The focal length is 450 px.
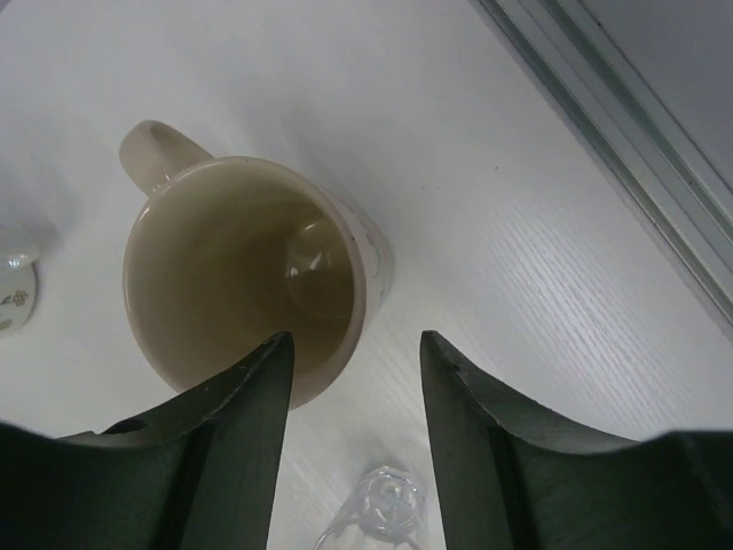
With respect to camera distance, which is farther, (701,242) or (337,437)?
(337,437)

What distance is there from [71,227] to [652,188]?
0.39m

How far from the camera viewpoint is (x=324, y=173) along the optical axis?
28.8 cm

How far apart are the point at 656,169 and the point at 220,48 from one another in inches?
11.07

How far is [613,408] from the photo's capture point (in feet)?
0.87

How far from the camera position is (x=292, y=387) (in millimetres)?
164

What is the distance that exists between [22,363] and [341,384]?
0.26 metres

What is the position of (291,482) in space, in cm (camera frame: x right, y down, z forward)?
(-5.2, 14.3, 31.2)

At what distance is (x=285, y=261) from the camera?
288 mm

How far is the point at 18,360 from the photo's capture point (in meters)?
0.35

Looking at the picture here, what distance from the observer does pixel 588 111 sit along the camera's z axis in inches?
10.15

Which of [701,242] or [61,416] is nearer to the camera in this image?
[701,242]

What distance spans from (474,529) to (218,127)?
0.29m

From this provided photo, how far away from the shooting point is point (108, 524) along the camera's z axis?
4.7cm

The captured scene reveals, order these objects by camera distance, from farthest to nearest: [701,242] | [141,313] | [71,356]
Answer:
[71,356], [701,242], [141,313]

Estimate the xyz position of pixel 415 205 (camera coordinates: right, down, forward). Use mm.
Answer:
(30, -45, 279)

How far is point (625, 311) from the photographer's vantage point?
26.0 cm

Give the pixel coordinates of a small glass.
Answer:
(379, 509)

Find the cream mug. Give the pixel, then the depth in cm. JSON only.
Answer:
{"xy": [229, 270], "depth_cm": 21.8}
